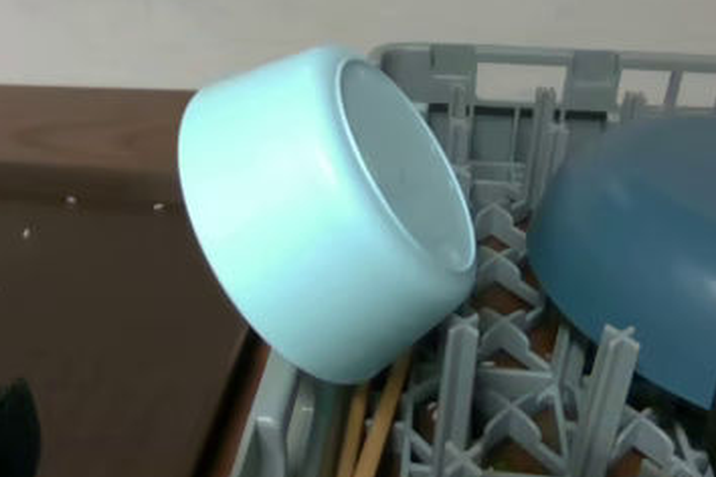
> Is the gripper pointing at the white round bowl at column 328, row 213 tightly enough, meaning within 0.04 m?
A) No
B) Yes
B)
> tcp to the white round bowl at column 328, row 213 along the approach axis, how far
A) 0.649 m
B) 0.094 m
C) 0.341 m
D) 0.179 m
B)
